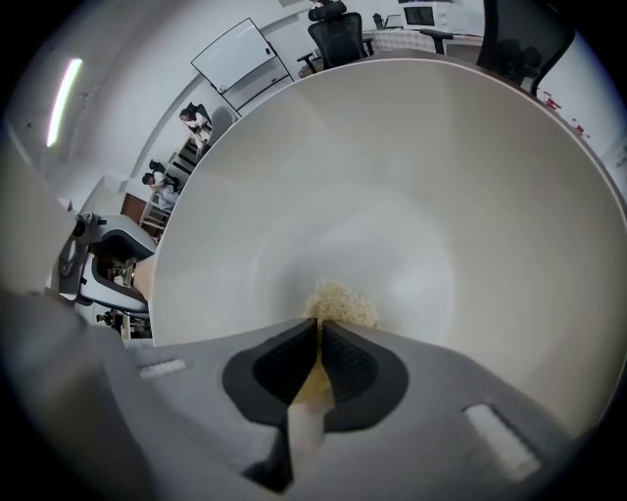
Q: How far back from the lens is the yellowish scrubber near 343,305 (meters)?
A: 0.120 metres
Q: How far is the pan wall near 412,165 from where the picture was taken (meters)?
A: 0.103 metres
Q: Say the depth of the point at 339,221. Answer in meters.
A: 0.136 metres
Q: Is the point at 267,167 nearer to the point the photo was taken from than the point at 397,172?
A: Nope
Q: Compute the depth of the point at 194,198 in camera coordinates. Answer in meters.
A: 0.126 metres
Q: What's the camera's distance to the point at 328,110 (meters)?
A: 0.109 metres
